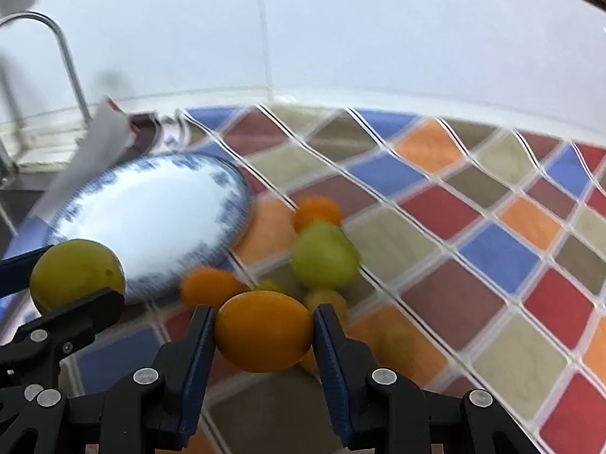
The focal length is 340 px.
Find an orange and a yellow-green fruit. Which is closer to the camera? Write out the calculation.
Orange: pixel (263, 330), depth: about 10.8 cm
Yellow-green fruit: pixel (73, 270), depth: about 13.9 cm
Comparison: 10.8 < 13.9
Closer: orange
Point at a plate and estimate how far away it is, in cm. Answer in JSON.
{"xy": [170, 214], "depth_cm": 32.2}
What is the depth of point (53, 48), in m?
0.399
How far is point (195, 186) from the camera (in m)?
0.348
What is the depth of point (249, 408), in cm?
17.9
